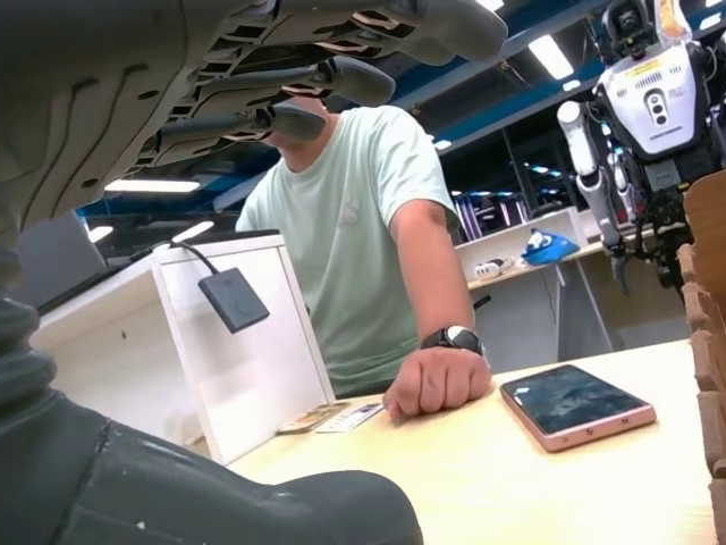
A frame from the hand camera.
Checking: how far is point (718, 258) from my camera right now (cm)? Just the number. 18.0
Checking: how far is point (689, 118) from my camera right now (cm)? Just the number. 169.9
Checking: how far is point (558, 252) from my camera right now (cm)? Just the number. 253.7
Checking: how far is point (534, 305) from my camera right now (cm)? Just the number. 296.9
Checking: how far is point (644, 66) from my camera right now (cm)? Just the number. 179.4
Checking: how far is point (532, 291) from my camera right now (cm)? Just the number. 295.8
